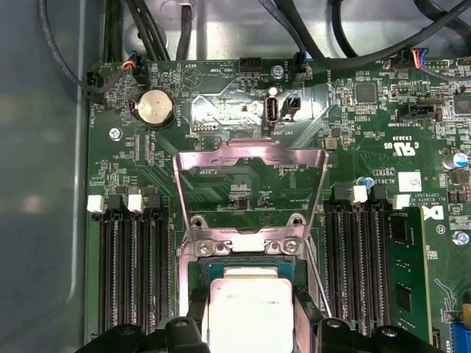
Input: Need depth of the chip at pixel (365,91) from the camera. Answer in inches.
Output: Approximately 6.7 in.
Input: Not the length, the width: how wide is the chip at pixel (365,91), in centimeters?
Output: It's about 1.2 cm across.
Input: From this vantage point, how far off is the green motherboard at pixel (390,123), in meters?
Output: It's roughly 0.170 m from the lens.
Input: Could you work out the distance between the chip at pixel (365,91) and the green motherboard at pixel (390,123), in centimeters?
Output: Around 2.4 cm.
